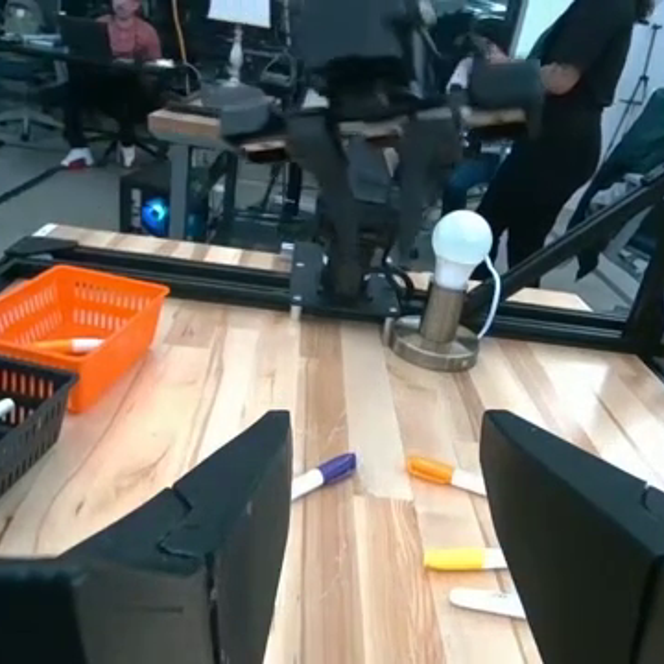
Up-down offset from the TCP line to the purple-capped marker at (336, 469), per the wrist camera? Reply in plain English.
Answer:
The up/down move of the end effector in its own frame that lines it up with the purple-capped marker at (336, 469) is 18.0 cm down.
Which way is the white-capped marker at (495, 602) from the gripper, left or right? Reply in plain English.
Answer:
To bring the tool in line with the white-capped marker at (495, 602), nudge it right.
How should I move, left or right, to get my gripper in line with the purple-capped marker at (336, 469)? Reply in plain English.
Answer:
Aligning the TCP with the purple-capped marker at (336, 469) requires a shift to the left.
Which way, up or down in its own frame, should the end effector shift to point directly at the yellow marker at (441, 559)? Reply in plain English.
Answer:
In the gripper's own frame, the vertical direction toward the yellow marker at (441, 559) is down.
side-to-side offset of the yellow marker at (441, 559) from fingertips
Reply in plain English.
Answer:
The side-to-side move that centers the gripper on the yellow marker at (441, 559) is 5.4 cm right.
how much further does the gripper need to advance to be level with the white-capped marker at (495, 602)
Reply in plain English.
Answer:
The approach-axis offset between the TCP and the white-capped marker at (495, 602) is 18.0 cm.
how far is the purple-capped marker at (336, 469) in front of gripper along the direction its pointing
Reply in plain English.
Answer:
Moving straight along its axis, the tool tip reaches the level of the purple-capped marker at (336, 469) after 27.5 cm.
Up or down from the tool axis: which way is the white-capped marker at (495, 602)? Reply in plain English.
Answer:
For pointing at the white-capped marker at (495, 602), the required vertical shift in the gripper's frame is down.
